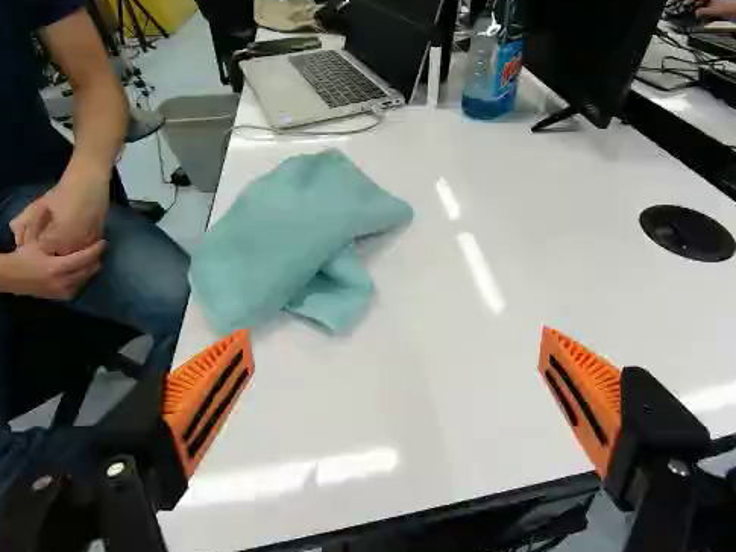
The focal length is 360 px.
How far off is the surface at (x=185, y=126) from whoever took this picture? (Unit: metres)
1.530 metres
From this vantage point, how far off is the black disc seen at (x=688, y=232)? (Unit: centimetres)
35.6 centimetres
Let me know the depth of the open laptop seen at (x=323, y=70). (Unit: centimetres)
67.8 centimetres
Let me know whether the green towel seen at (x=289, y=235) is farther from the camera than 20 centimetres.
yes
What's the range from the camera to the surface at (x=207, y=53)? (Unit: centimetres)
322.9 centimetres
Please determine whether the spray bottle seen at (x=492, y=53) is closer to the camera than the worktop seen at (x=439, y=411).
no
